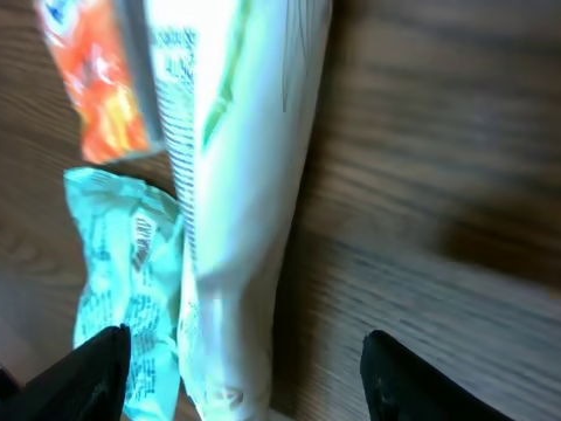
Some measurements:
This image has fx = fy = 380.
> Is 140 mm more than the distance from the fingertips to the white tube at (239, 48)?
Yep
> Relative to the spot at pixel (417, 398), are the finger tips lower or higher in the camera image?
Higher
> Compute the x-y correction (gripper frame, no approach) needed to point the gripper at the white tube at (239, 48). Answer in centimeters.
Left 0.2 cm, up 6.9 cm
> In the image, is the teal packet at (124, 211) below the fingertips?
Nope
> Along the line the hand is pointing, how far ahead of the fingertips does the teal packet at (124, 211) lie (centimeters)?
8.5 cm
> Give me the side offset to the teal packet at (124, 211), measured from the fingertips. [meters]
Left 0.056 m
